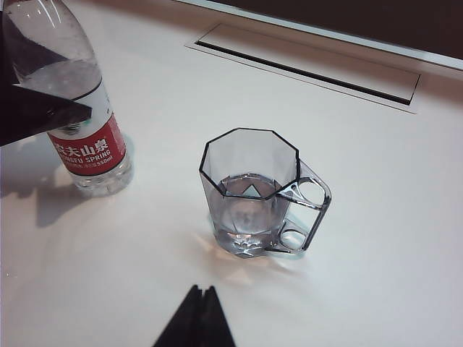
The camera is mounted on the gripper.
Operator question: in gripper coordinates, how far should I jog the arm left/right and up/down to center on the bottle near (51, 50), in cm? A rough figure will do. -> Move the gripper 13 cm left and 3 cm up.
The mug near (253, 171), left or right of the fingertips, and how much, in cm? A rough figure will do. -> About 2 cm right.
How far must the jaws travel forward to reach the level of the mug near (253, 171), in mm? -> Looks like 203 mm.
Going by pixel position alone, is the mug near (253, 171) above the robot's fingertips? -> Yes.
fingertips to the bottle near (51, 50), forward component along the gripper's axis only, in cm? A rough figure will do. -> 19 cm or so.
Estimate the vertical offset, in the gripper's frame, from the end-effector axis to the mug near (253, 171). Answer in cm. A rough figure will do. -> In gripper coordinates, the vertical correction needed to align with the mug near (253, 171) is 8 cm down.
